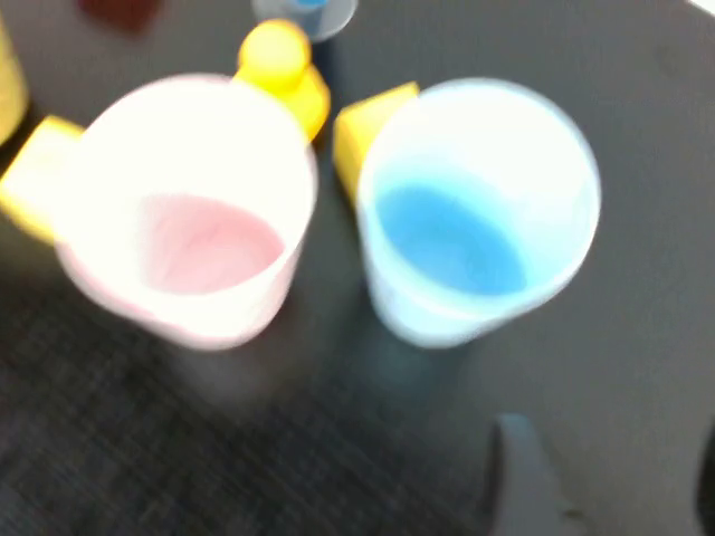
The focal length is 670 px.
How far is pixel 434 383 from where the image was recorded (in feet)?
1.009

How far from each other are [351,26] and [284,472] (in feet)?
0.779

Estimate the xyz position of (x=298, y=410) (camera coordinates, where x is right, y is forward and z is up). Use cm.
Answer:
(-2.2, 29.9, -6.0)

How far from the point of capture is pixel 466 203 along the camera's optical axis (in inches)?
11.76

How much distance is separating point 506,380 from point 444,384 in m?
0.029

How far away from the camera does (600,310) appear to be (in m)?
0.326

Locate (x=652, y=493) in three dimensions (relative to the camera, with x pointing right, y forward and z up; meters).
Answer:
(0.133, 0.298, -0.095)

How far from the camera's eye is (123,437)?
290 millimetres

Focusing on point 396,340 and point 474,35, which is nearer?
point 396,340

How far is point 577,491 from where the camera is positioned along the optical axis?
29.6 centimetres

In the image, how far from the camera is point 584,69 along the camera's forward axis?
37.3 cm

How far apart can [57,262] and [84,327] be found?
35 millimetres

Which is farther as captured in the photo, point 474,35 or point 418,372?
point 474,35

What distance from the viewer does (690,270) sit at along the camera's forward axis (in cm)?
33.7

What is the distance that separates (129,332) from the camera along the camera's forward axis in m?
0.306

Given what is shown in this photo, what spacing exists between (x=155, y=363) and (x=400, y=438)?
0.373 ft

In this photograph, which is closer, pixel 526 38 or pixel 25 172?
pixel 25 172

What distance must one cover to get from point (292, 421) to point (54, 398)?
103 mm

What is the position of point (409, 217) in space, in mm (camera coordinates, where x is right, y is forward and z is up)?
(27, 302, 26)

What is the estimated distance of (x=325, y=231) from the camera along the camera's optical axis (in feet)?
1.079

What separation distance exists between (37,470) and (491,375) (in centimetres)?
19.9
